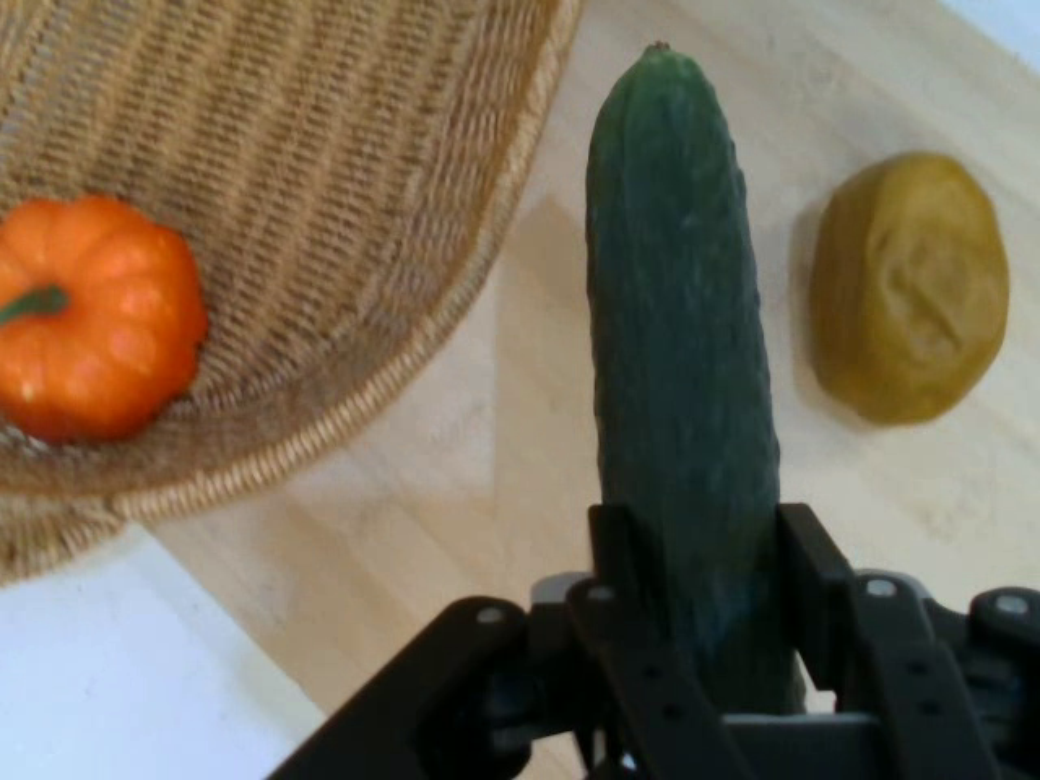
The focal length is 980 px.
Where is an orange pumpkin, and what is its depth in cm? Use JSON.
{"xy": [96, 317], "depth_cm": 31.2}
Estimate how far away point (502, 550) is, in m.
0.343
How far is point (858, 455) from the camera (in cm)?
34.5
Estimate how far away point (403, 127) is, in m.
0.376
